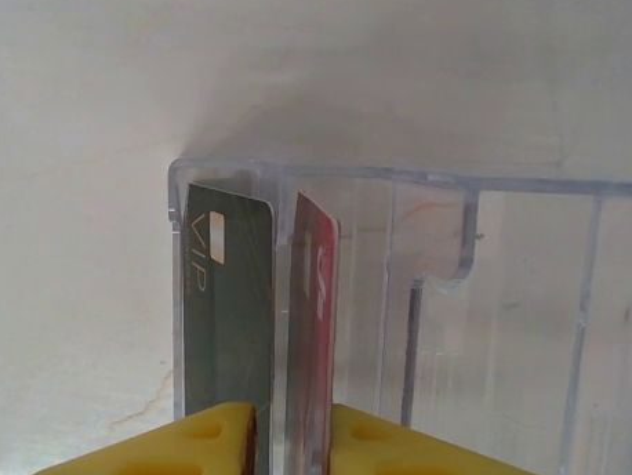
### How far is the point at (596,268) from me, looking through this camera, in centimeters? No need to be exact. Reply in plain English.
The distance from the camera to the point at (596,268) is 15 centimeters.

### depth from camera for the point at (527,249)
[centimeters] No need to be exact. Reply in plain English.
Looking through the camera, the point at (527,249) is about 15 centimeters away.

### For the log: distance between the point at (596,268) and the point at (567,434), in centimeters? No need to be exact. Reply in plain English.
Taking depth into account, the point at (596,268) and the point at (567,434) are 5 centimeters apart.

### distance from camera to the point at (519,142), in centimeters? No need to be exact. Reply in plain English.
The point at (519,142) lies at roughly 14 centimeters from the camera.

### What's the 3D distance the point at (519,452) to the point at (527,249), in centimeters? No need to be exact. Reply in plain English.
The distance of the point at (519,452) from the point at (527,249) is about 6 centimeters.

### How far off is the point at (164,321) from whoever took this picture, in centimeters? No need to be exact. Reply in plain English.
Relative to the camera, the point at (164,321) sits at a depth of 15 centimeters.

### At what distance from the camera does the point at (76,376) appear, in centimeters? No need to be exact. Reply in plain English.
Judging by eye, the point at (76,376) is 15 centimeters from the camera.

